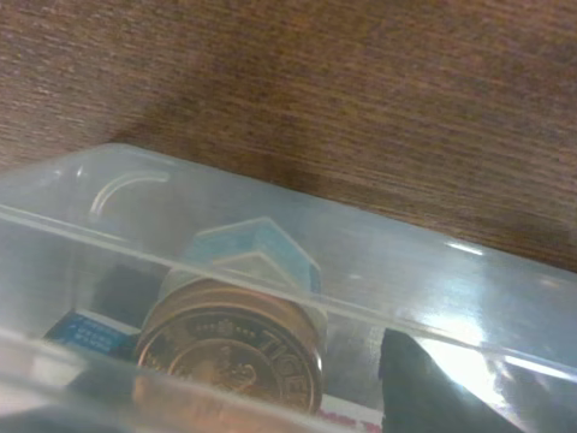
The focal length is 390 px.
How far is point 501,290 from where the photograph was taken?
0.132m

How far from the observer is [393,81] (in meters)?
0.109

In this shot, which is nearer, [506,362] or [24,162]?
[24,162]

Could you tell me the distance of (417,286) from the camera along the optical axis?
13.1 centimetres

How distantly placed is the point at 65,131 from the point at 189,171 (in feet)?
0.136

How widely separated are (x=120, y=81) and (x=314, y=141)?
60 mm

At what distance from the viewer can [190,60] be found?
108 millimetres

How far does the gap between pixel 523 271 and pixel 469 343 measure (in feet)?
0.098

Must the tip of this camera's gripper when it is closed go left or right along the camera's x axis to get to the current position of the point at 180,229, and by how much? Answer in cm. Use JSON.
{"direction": "left", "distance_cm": 2.5}

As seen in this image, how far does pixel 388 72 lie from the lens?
0.109 m

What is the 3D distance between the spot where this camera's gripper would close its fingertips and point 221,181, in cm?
5.4

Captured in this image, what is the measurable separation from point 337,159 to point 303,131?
13 millimetres

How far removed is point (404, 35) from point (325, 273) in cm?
7.3

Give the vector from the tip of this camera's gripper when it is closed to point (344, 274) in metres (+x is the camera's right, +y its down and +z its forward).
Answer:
(0.028, -0.016, 0.036)

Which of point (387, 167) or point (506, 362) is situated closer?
point (387, 167)

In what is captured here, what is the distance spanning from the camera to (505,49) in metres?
0.107

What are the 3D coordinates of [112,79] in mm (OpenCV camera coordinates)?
(-52, -40, 110)

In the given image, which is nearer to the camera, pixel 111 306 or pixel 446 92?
pixel 446 92

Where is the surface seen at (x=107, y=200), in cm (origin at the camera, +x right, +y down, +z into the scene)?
(-6.0, -0.5, 12.4)

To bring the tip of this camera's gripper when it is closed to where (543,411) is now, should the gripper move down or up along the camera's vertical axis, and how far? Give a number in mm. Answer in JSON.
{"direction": "down", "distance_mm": 34}

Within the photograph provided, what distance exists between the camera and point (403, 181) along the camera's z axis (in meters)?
0.119

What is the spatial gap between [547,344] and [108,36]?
16.9 centimetres

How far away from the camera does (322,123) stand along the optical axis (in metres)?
0.114

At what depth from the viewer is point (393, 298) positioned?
0.437ft

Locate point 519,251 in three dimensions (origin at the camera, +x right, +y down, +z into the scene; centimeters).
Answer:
(7.0, 1.1, 12.7)
